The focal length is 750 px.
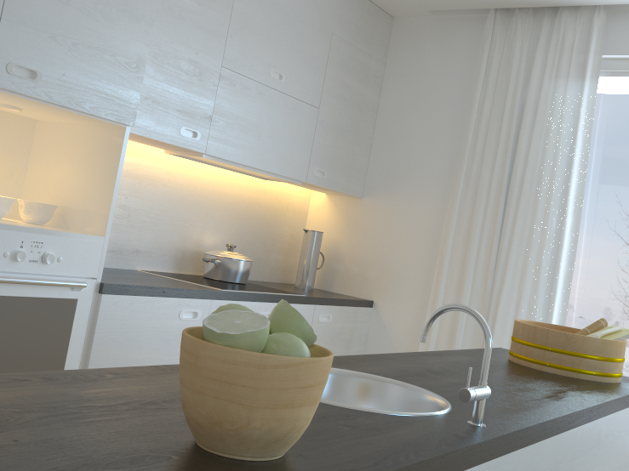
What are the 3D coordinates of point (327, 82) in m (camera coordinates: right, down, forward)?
(0.07, -0.86, 4.17)

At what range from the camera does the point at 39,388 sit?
3.82 ft

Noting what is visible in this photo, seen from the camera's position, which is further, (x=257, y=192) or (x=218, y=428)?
(x=257, y=192)

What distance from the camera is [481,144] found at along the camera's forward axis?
13.6 feet

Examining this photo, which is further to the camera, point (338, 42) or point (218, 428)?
point (338, 42)

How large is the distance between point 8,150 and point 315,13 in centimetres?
175

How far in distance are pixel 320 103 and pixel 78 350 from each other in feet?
6.41

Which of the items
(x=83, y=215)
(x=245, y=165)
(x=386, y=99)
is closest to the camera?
(x=83, y=215)

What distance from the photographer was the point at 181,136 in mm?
3349

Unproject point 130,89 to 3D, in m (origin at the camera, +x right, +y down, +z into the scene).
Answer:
(-0.69, -0.55, 2.84)

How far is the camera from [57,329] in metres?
2.76

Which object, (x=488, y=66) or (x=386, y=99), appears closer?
(x=488, y=66)

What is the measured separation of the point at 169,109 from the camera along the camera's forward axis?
3.27m

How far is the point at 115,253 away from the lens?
3.64 meters

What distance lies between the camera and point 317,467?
992mm

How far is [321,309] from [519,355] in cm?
168

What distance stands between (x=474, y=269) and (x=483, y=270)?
0.18 ft

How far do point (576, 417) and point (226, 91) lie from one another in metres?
2.33

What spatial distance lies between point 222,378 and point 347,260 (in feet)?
12.2

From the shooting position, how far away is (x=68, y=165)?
3.04 m

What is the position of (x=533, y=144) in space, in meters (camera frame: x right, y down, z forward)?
(1.16, -0.48, 3.94)

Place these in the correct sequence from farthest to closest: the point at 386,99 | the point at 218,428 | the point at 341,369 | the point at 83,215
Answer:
1. the point at 386,99
2. the point at 83,215
3. the point at 341,369
4. the point at 218,428

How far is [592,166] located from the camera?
3.93 meters
